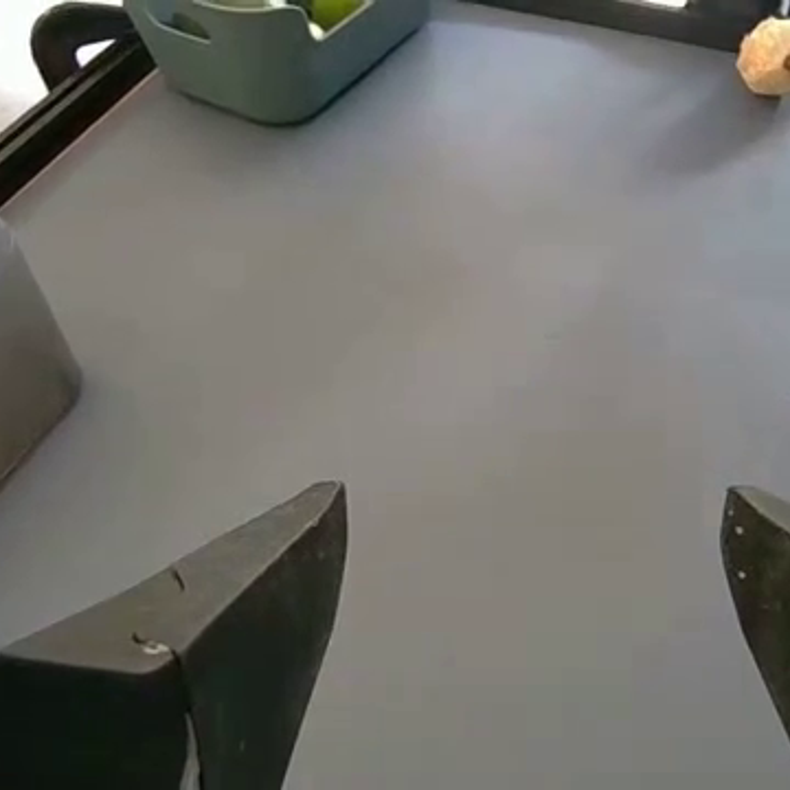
Q: Would the whitish garlic bulb seen at (x=780, y=47) have to move leftward in the picture to reach its centre?
(1) yes (2) no
A: 1
Q: Would you be wrong to say the grey basket seen at (x=244, y=58) is in neither the centre nor the right of the picture?
(1) no (2) yes
A: 1
